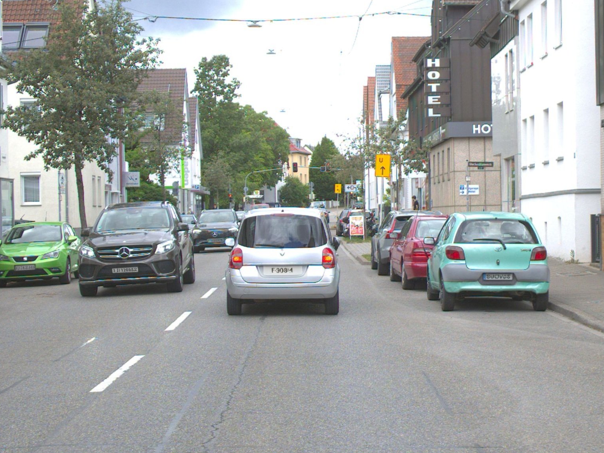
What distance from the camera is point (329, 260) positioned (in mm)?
19189

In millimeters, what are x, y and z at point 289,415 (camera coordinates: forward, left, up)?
(10479, 94, -1447)

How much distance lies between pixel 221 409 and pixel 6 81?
3353 centimetres

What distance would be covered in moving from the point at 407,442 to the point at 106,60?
3065cm

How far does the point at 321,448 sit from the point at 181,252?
1748 centimetres

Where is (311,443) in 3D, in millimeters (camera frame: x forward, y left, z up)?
(9145, -64, -1450)

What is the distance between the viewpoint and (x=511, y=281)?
20.1 m

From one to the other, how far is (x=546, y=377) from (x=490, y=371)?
0.72 m

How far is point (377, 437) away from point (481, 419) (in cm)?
126

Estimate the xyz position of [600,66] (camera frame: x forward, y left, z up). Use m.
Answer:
(31.02, -6.84, 3.64)

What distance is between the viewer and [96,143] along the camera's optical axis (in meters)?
38.2

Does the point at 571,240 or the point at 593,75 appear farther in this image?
the point at 571,240

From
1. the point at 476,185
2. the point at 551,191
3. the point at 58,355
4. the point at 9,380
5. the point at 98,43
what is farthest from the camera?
the point at 476,185

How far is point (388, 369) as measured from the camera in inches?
538

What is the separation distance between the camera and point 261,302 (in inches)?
748

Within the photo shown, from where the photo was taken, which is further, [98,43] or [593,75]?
[98,43]

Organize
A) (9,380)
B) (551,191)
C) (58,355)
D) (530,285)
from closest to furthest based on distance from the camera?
(9,380)
(58,355)
(530,285)
(551,191)

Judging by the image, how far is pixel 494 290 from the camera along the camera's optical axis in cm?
2020

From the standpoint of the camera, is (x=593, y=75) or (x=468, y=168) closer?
(x=593, y=75)

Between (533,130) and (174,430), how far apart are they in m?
30.3

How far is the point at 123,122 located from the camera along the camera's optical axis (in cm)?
3928

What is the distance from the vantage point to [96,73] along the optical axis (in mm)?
39058

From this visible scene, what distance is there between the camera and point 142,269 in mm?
25836
